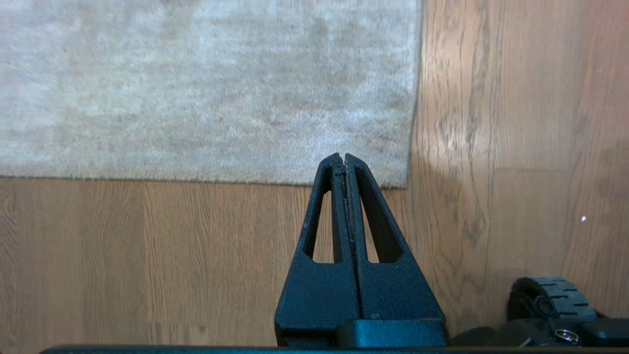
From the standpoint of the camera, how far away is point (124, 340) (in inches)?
24.41

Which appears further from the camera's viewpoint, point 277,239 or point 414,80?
point 277,239

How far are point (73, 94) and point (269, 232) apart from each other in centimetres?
45.2

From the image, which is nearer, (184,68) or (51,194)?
(184,68)

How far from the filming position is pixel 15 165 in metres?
0.617

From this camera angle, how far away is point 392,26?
546mm

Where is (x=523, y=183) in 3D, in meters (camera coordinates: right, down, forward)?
(0.374, 0.000, 0.564)

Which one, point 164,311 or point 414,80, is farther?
point 164,311

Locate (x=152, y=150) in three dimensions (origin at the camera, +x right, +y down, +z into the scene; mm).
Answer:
(-303, -62, 594)

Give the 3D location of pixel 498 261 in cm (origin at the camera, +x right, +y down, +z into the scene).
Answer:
(33.8, 14.2, 57.8)

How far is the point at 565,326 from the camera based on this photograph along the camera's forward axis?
39.7cm

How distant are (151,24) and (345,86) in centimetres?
37.3

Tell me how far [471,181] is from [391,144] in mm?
163

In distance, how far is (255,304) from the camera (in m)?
0.612

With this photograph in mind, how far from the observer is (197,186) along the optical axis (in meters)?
0.600

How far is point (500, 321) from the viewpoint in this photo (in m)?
0.586

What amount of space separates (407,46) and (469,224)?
1.099 feet

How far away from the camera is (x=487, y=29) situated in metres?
0.547

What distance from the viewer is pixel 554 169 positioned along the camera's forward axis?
1.831 feet

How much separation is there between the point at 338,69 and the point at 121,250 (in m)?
0.544

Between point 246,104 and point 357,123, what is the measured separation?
20.1 centimetres
